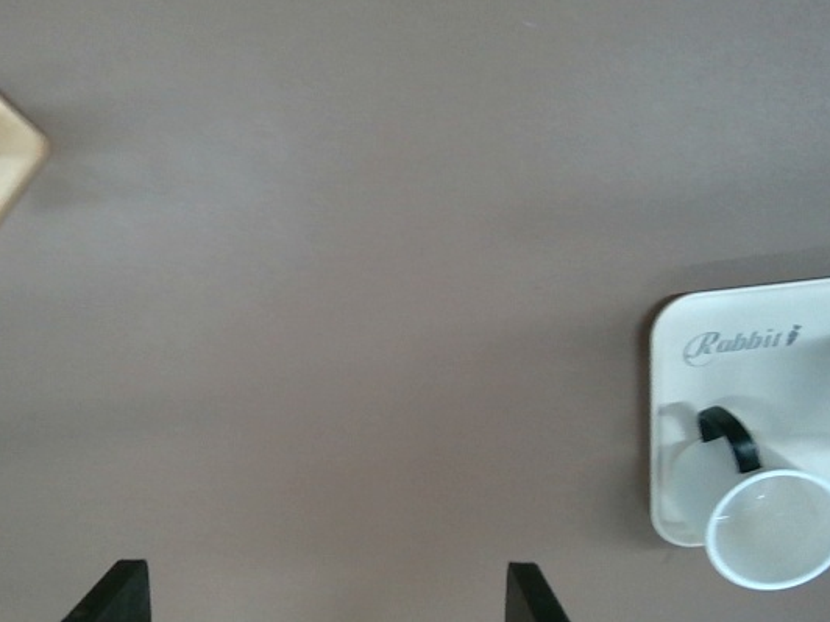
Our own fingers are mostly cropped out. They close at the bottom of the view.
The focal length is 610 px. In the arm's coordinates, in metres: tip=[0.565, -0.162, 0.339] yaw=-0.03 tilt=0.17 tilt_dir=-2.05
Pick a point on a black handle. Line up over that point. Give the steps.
Black handle: pixel (715, 421)
Spot straight below the gripper: (383, 341)
Offset right in the image ≈ 0.248 m
Offset up in the image ≈ -0.052 m
Image right, in the arm's axes = (cos(yaw), sin(yaw)) = (cos(-0.03), sin(-0.03)) = (1.000, -0.030)
Image up, in the arm's axes = (-sin(yaw), cos(yaw)) = (0.030, 1.000)
Move = offset right * image right + offset up * image up = 0.248 * (1.000, -0.030) + (-0.052) * (0.030, 1.000) = (0.246, -0.059) m
Target = tip + move = (0.565, -0.162) + (0.246, -0.059) = (0.811, -0.221) m
Length of the move = sqrt(0.246^2 + (-0.059)^2) = 0.253 m
Lined up before moving (within 0.02 m)? 0.253 >= 0.02, so no
